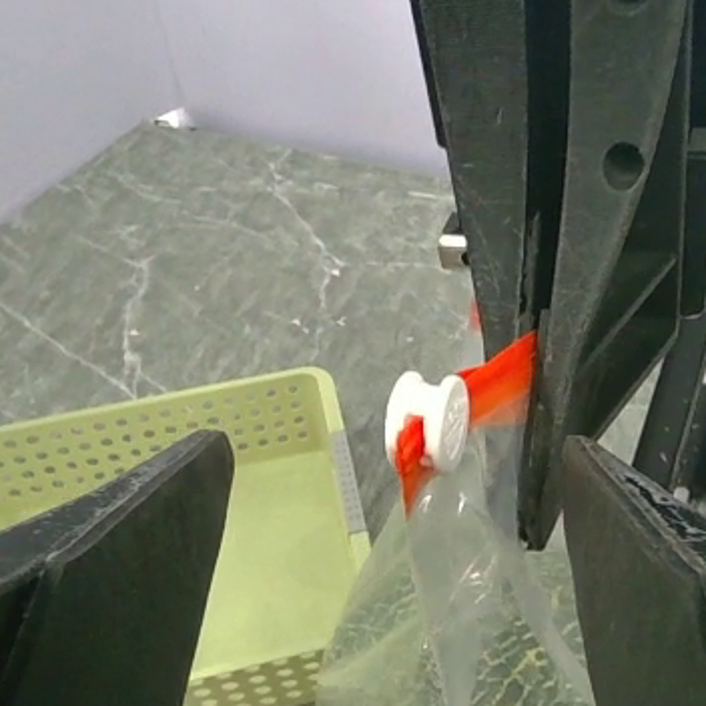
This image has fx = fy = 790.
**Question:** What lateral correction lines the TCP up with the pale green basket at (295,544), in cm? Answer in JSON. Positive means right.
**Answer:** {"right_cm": -9.3}

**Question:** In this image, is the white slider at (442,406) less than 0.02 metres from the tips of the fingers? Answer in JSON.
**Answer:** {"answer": false}

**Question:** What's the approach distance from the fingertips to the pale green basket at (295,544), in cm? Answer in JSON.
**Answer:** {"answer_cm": 17.0}

